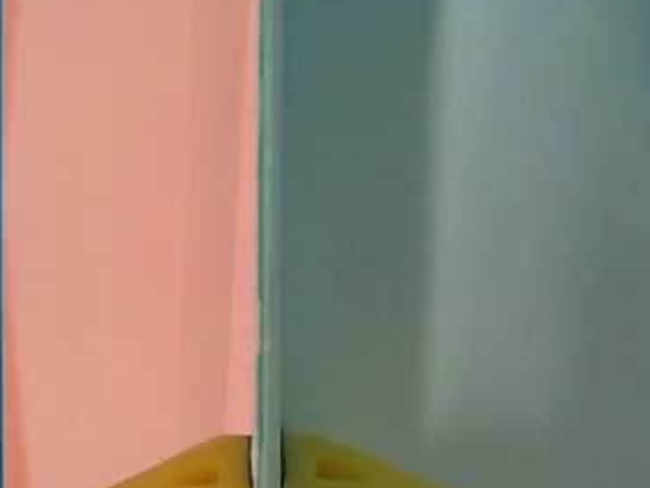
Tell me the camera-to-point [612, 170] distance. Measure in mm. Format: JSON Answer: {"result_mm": 163}
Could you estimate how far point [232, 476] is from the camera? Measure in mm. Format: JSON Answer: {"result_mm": 82}
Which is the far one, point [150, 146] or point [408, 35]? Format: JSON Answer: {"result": "point [150, 146]"}
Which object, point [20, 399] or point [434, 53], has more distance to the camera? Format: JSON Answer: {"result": "point [20, 399]"}
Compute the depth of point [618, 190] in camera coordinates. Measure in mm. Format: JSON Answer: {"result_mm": 164}
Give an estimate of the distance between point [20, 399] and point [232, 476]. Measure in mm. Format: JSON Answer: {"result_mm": 359}
